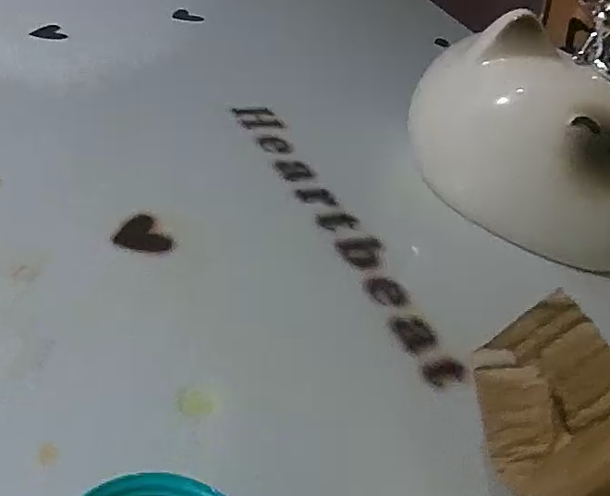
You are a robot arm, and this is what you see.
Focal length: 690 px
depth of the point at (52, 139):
335 mm
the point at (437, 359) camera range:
289 mm
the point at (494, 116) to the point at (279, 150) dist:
119 mm
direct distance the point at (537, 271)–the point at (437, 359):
115 mm
